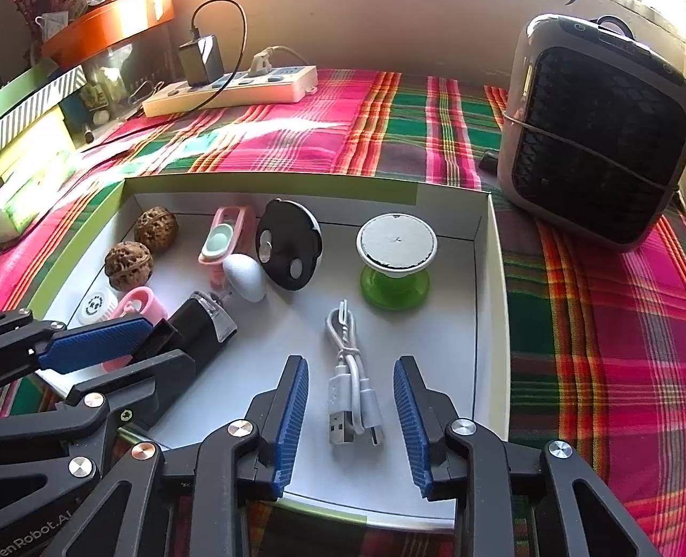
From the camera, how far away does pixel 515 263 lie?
16.5cm

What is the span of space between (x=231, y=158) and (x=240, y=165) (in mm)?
18

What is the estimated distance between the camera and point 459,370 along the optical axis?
0.425ft

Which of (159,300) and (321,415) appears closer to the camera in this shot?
(321,415)

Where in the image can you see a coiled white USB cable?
(353, 390)

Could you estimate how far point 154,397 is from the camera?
0.319 feet

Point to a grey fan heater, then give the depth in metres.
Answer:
[601, 139], 0.120 metres

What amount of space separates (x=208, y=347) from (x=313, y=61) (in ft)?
1.641

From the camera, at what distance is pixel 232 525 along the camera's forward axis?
0.145 ft

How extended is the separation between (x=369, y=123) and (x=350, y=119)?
0.022 metres

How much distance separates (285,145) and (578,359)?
0.839 feet

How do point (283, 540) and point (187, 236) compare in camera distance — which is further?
point (187, 236)

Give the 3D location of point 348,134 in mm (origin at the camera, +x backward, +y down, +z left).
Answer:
(-264, -124, -5)

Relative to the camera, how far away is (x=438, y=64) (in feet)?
1.318

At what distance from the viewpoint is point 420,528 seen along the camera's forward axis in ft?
0.225

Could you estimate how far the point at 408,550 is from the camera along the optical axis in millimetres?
87

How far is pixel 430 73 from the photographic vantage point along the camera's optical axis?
41.8cm

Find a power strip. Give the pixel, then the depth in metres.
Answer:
(239, 89), 0.324 metres

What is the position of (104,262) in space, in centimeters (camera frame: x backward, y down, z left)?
(-18.4, -1.2, 16.6)
